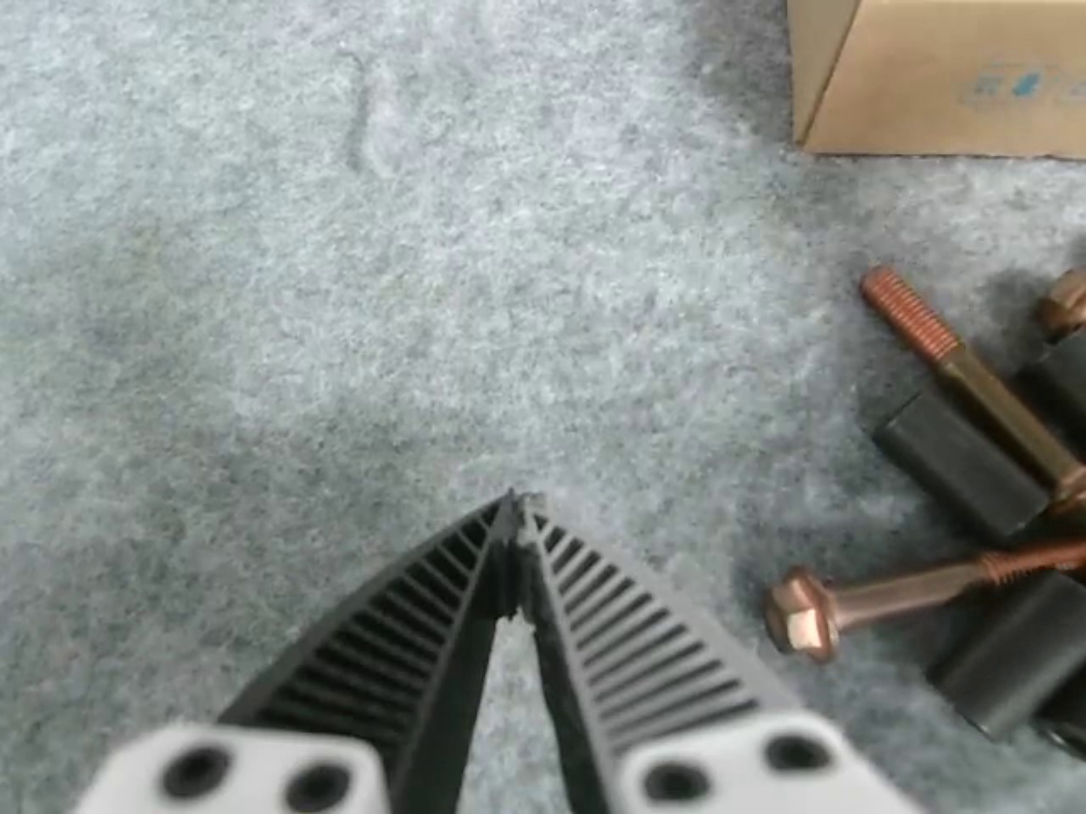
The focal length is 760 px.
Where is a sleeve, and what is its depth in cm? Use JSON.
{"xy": [959, 467], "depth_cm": 16.7}
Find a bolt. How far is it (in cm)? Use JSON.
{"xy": [884, 599], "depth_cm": 16.2}
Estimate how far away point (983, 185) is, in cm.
20.6
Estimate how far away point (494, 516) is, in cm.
13.2
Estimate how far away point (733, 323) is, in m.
0.196
